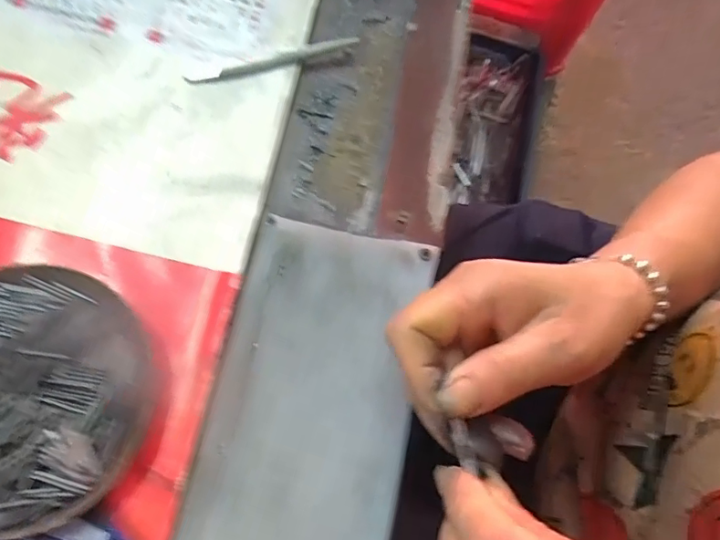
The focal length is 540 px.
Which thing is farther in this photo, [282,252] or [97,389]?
[282,252]

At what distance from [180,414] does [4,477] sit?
7.5 centimetres

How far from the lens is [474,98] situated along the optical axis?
110.3cm

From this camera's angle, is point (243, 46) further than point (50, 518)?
Yes

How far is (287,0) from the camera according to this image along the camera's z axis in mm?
326

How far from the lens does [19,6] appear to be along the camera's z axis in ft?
0.976

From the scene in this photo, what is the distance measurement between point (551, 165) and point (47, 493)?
3.637 ft

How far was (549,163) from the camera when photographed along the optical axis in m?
1.139

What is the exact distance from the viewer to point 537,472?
374mm

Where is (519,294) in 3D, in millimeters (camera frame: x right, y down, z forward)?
(65, 10, 228)

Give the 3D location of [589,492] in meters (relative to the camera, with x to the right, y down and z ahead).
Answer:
(0.133, 0.130, 0.328)

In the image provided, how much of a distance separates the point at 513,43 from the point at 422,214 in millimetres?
995

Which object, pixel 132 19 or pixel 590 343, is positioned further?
pixel 132 19

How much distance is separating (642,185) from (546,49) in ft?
1.162

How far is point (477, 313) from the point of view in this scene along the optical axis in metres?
0.224

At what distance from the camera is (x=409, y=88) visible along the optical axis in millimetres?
329

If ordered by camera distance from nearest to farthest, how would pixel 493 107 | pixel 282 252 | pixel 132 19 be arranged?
pixel 282 252 → pixel 132 19 → pixel 493 107

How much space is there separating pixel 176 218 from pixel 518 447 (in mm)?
198

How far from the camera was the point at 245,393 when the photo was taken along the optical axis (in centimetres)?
25.2

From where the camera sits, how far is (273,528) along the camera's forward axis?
23.8 centimetres

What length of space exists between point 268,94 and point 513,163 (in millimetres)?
881

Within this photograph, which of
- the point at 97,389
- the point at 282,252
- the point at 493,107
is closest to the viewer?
the point at 97,389

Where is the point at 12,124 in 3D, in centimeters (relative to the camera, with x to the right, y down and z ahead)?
(-18.9, -7.9, 27.6)
